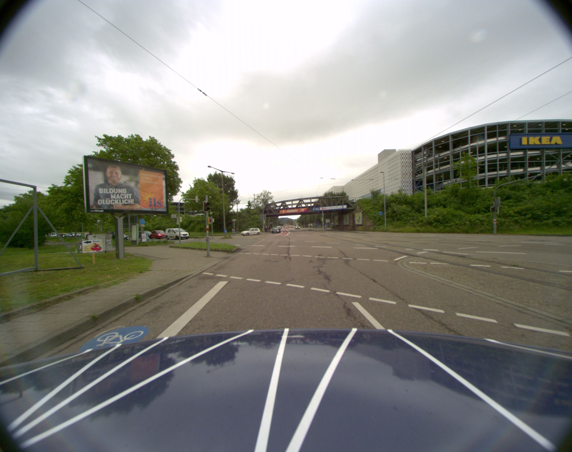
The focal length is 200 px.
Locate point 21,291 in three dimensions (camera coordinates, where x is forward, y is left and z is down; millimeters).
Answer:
(5486, 7254, 1726)

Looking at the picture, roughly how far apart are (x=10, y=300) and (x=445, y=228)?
35851mm

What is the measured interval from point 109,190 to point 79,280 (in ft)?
19.6

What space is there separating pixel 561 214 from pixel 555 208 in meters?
0.84

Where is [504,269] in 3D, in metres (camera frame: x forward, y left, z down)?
(6.55, -7.08, 1.36)

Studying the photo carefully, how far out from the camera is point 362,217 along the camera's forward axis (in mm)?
41260

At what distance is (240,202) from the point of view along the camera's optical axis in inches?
2243

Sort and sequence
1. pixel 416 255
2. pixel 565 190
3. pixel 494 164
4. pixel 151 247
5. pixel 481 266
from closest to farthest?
pixel 481 266, pixel 416 255, pixel 151 247, pixel 565 190, pixel 494 164

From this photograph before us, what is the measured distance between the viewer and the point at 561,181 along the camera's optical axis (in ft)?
92.2

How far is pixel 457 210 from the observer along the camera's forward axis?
2818cm

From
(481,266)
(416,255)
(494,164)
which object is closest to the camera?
(481,266)

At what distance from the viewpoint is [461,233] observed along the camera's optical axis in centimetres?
2563

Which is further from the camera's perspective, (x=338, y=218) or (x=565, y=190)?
(x=338, y=218)

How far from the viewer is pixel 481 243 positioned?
13.9m

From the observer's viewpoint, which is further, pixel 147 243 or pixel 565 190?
pixel 565 190

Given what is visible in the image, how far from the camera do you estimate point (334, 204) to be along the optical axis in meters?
50.5

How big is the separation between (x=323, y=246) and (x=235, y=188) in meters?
53.4

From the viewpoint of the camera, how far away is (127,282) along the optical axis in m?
6.18

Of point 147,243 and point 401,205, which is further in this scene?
point 401,205

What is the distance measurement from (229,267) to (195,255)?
503 cm

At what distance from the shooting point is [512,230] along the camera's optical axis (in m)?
23.2

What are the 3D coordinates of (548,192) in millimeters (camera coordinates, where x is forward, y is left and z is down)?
(25156, -32761, -4466)

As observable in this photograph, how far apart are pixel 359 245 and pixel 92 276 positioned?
1486 cm
